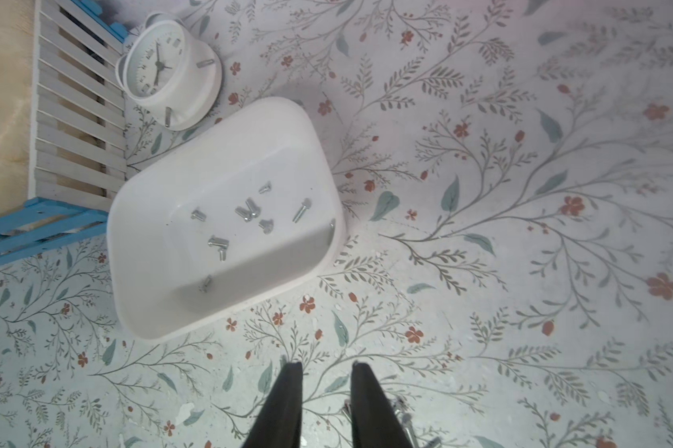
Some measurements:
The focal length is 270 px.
Q: Determine which is closer to the fingertips between the round white clock and the small silver screw @ (x=306, y=203).
(A) the small silver screw (B) the round white clock
A: A
